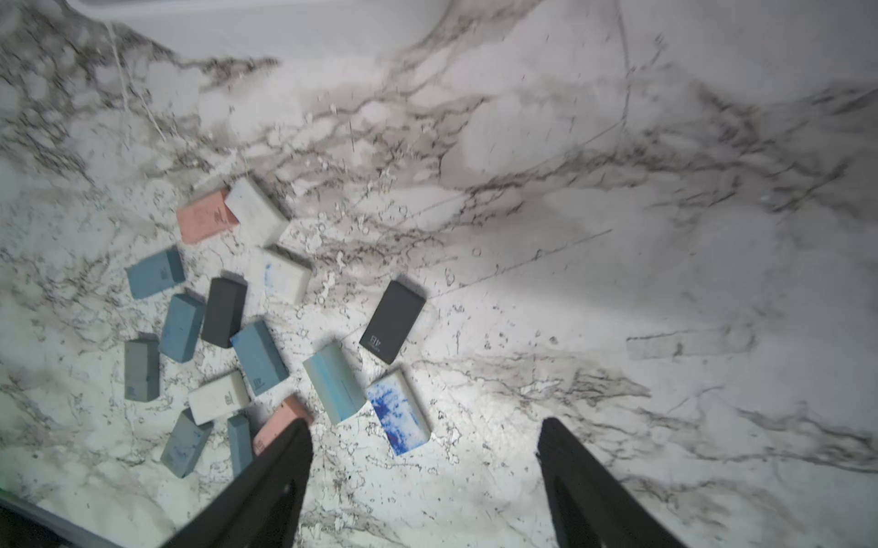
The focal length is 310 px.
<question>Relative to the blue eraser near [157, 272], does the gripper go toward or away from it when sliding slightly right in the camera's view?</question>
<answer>away from</answer>
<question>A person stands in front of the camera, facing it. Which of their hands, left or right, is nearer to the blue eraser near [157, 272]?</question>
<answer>right</answer>
